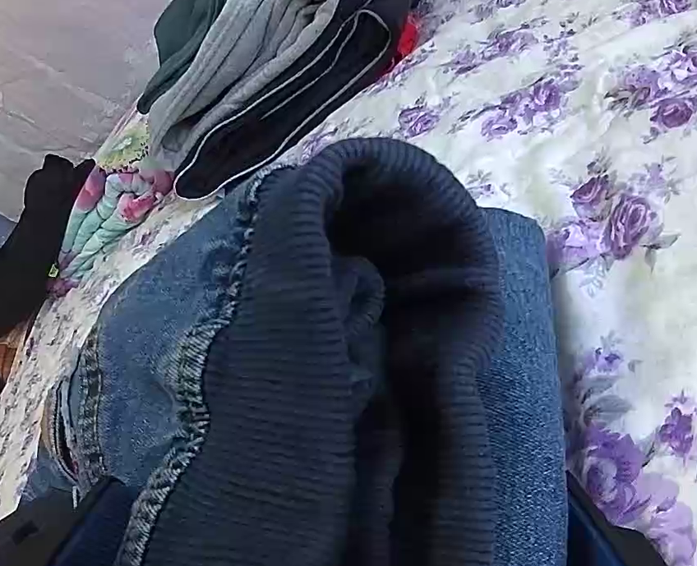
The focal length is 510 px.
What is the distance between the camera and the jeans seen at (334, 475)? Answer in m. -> around 0.073 meters
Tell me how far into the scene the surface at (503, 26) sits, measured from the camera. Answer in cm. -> around 30.7 centimeters
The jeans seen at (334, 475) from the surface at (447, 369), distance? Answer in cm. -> around 2.6 centimeters
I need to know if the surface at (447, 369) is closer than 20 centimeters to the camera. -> yes
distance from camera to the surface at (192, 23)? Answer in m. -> around 0.463 meters
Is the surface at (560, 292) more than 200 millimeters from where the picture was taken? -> no
